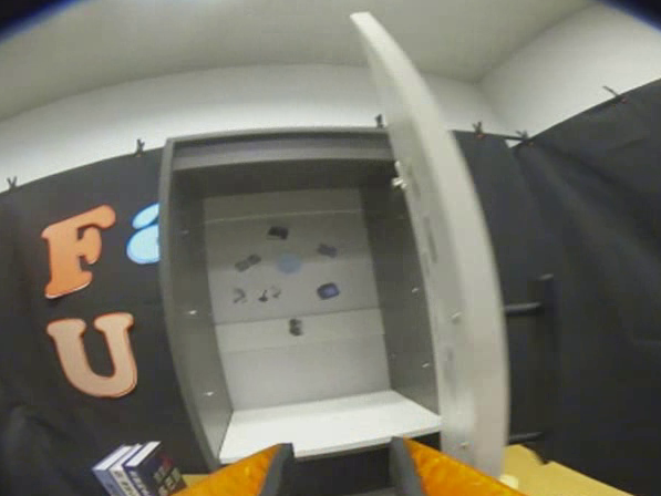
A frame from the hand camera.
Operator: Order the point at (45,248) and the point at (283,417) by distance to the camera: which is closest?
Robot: The point at (283,417) is nearer.
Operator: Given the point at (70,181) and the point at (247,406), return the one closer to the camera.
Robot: Should be the point at (247,406).
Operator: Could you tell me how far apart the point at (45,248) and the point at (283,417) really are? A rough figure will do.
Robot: Estimated: 968 mm.
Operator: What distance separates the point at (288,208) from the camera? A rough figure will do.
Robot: 901 mm from the camera.
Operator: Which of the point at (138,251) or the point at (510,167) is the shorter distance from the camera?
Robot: The point at (138,251) sits closer.
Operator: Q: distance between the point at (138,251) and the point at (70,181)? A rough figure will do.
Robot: It's about 434 mm.
